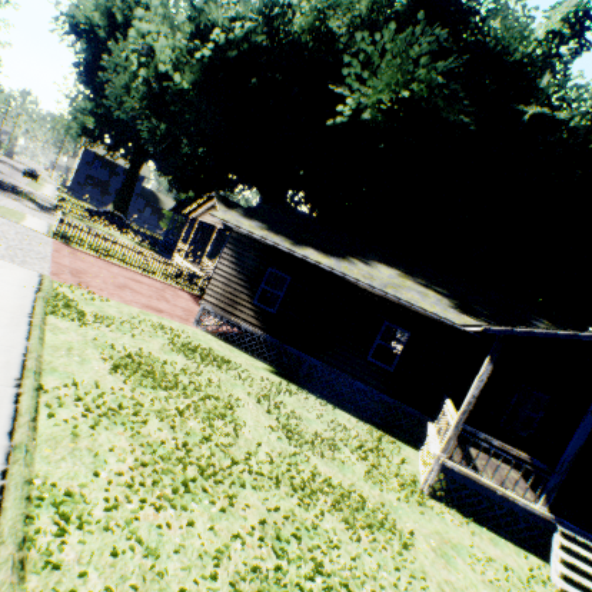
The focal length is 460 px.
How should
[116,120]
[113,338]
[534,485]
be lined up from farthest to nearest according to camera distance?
[116,120], [534,485], [113,338]

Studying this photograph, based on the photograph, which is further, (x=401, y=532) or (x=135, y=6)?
(x=135, y=6)

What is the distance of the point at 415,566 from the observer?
780cm

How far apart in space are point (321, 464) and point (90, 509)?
20.0 feet

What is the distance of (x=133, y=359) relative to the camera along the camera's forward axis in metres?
11.4

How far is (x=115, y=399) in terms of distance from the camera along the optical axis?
879cm

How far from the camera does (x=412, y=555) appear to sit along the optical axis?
26.8ft

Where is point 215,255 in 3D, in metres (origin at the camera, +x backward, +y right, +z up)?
(-45.26, -8.10, 3.88)

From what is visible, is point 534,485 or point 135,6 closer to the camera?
point 534,485

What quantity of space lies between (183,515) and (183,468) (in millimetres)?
1232

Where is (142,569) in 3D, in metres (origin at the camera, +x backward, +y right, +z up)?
(-4.91, -1.73, -3.09)

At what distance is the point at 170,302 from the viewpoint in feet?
71.4

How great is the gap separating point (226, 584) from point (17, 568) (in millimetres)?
2337

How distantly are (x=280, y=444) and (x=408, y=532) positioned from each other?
327 cm

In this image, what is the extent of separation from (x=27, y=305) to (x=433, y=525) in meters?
11.2

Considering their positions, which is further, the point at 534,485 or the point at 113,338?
the point at 534,485

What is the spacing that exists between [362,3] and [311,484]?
22339 millimetres

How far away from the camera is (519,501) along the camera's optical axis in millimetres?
11007

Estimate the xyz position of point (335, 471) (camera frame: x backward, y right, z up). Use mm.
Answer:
(-10442, 890, -4089)

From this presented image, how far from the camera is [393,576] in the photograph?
7168mm

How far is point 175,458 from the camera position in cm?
765

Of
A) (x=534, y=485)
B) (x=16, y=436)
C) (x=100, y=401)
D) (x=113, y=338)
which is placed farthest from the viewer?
(x=534, y=485)

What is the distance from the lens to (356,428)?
14939mm
